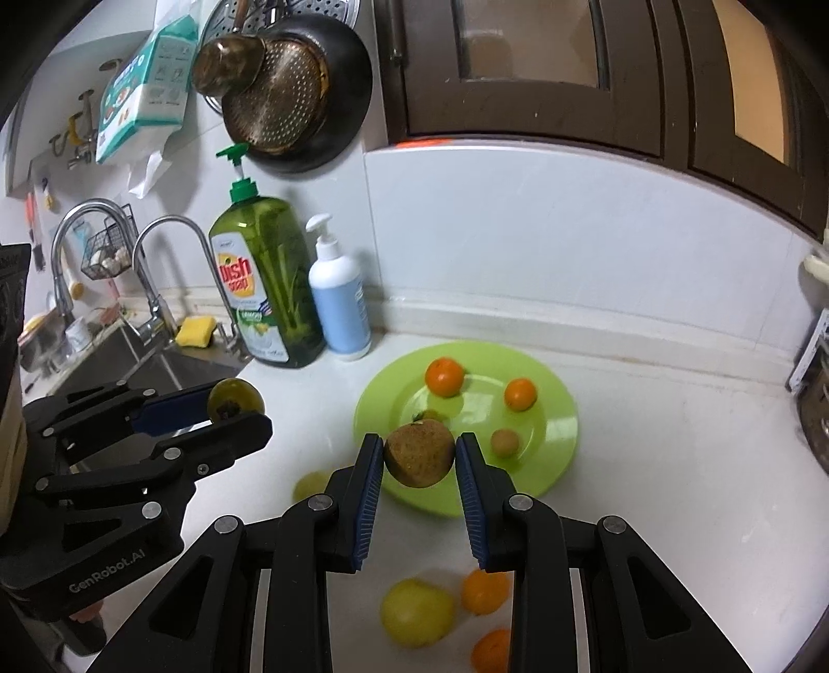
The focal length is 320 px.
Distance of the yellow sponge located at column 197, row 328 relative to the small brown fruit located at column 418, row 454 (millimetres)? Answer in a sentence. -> A straight line from the small brown fruit located at column 418, row 454 to the yellow sponge located at column 197, row 328 would be 590mm long.
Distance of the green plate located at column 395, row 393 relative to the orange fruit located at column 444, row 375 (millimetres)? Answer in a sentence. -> A straight line from the orange fruit located at column 444, row 375 to the green plate located at column 395, row 393 would be 58mm long.
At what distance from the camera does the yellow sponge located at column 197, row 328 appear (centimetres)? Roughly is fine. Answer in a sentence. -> The yellow sponge located at column 197, row 328 lies at roughly 51cm from the camera.
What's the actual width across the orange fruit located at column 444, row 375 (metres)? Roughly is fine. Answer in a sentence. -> The orange fruit located at column 444, row 375 is roughly 0.04m across.
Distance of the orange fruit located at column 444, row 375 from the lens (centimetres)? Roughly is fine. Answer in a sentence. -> The orange fruit located at column 444, row 375 is at a depth of 32cm.
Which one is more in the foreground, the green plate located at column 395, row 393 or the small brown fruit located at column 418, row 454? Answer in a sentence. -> Of the green plate located at column 395, row 393 and the small brown fruit located at column 418, row 454, the one in front from the camera's view is the small brown fruit.
